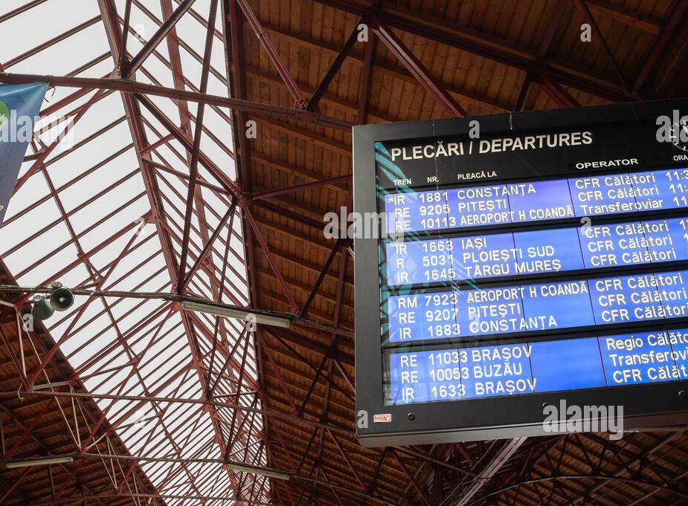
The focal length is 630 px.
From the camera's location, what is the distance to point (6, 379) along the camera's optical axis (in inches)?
894

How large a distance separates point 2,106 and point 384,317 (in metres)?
6.34

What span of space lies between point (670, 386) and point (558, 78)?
6.23 metres

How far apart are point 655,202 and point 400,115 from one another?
277 inches

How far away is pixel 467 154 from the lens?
5617mm

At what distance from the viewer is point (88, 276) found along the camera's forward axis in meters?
19.2

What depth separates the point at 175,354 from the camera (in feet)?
84.9

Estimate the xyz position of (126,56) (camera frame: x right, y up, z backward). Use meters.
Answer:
(-3.24, 2.94, -9.57)

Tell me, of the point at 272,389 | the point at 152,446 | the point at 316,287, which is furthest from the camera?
the point at 152,446

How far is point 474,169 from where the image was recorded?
18.1 ft

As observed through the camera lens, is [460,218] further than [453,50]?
No

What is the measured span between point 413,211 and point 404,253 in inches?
17.2

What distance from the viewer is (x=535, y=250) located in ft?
16.6

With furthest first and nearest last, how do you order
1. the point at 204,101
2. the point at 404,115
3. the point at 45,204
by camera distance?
the point at 45,204 → the point at 404,115 → the point at 204,101

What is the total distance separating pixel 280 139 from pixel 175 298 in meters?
4.14

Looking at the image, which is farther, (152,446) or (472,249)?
(152,446)

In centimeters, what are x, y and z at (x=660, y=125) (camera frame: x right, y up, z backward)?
(280, 112, -550)

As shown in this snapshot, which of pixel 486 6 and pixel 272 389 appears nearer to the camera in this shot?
pixel 486 6

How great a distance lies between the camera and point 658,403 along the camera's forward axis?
4.14 metres

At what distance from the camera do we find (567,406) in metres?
4.17

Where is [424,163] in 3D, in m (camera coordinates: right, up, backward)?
(0.72, 0.80, -5.61)

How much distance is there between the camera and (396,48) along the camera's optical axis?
912 cm

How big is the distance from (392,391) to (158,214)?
1498 centimetres
